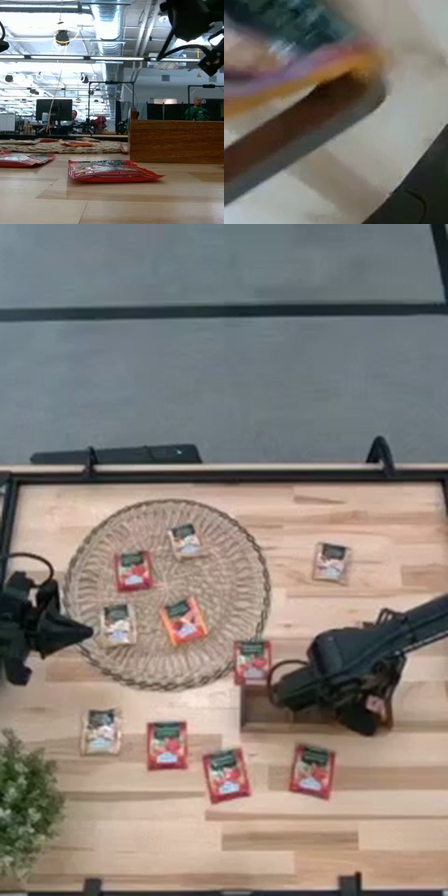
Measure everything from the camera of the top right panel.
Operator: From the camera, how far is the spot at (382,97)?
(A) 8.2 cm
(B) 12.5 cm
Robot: B
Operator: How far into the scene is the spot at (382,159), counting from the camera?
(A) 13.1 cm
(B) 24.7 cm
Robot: B
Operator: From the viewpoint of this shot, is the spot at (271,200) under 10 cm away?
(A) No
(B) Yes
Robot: A
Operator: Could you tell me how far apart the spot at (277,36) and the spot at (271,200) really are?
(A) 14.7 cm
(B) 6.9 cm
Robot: A
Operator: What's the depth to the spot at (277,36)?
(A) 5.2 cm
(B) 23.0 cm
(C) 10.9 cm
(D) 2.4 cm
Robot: C
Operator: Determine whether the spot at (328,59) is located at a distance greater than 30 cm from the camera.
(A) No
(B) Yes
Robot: A
